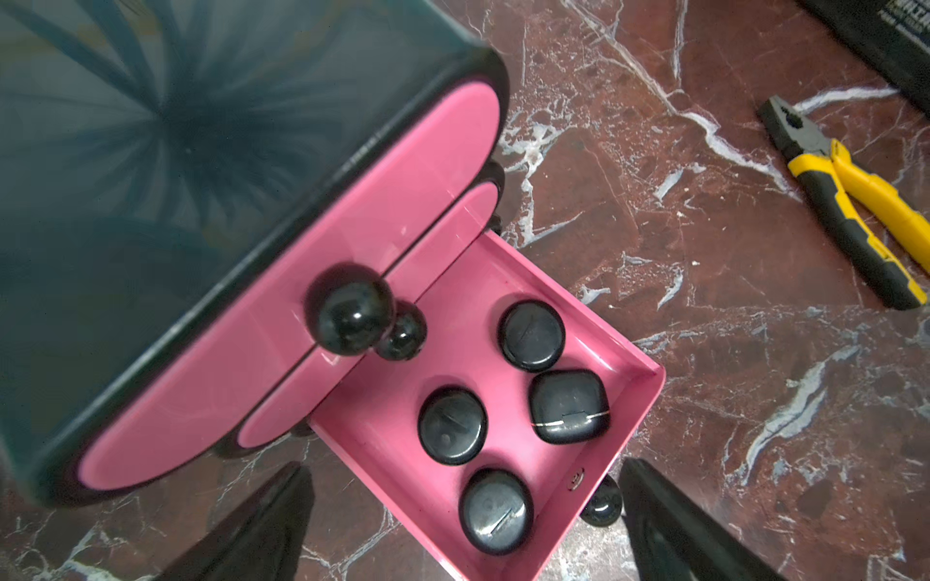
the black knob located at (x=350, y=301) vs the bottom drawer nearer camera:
The black knob
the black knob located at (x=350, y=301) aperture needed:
2.8cm
